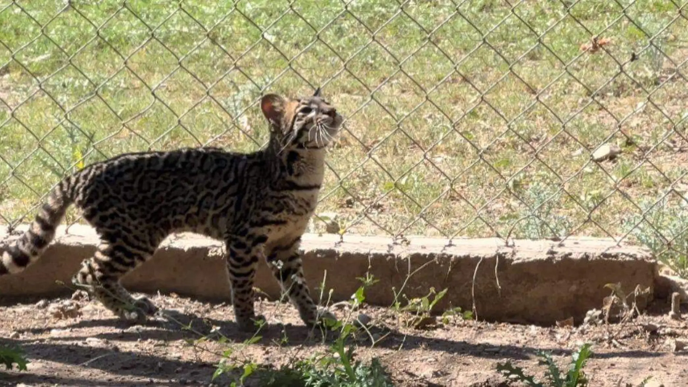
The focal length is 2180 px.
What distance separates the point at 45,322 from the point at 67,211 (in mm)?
1607

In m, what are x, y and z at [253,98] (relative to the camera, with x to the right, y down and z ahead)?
(-0.66, -0.70, 16.02)

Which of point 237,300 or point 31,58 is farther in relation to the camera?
point 31,58

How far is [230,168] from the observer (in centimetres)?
1029

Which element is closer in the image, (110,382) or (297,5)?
(110,382)

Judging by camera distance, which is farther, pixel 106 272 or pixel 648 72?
pixel 648 72

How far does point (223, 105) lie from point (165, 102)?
1.61 ft

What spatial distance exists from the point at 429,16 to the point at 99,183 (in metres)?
9.80

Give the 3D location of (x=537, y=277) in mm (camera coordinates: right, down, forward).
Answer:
(915, 395, 10297)

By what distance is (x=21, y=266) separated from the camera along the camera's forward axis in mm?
10148

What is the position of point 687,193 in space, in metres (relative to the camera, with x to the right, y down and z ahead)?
(2.01, 0.00, 12.72)

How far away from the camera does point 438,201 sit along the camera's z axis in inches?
506

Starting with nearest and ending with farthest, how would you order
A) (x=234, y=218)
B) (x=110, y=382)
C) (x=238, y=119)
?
(x=110, y=382) < (x=234, y=218) < (x=238, y=119)

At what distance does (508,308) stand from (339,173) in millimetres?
3337

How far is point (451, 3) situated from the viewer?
19.9 m

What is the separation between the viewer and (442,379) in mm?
8820

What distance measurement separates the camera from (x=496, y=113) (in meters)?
15.4

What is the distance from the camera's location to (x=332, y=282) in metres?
10.6

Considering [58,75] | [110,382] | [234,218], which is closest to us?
[110,382]

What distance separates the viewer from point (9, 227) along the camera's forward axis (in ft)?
36.0

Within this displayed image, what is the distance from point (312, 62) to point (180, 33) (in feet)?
6.45

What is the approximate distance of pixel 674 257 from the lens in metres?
10.7

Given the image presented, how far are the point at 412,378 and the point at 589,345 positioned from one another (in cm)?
97
